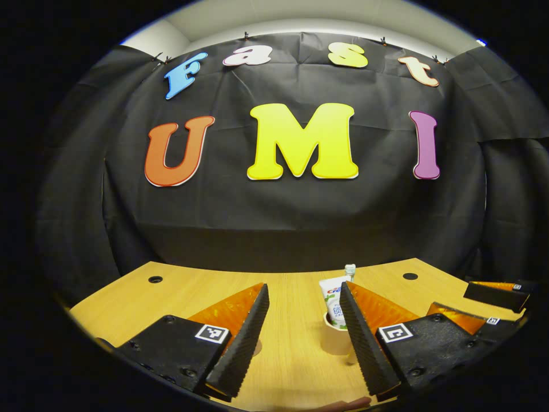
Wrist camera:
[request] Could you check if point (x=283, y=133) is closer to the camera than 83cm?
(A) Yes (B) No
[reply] A
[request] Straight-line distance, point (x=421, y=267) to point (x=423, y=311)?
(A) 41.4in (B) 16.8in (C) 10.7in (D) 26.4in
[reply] C
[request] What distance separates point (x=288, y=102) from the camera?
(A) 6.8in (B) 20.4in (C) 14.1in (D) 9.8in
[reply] B
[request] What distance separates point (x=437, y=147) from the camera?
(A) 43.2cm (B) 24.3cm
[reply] A
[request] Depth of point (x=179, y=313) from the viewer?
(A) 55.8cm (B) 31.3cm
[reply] B
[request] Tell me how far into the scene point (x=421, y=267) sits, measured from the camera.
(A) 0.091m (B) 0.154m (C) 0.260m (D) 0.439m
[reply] D
